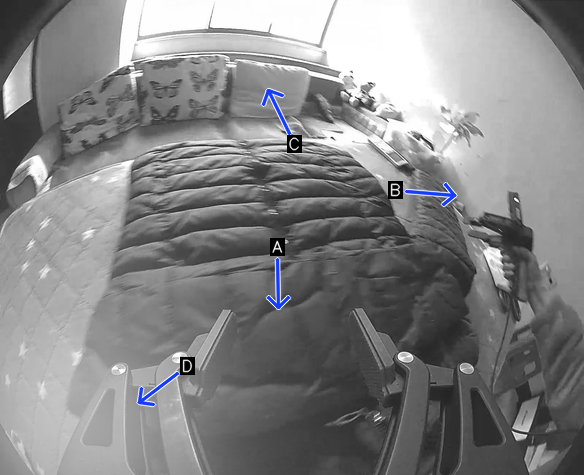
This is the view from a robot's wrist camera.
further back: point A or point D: point A
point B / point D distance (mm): 1980
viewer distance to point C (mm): 1511
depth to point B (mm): 1419
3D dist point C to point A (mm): 1925
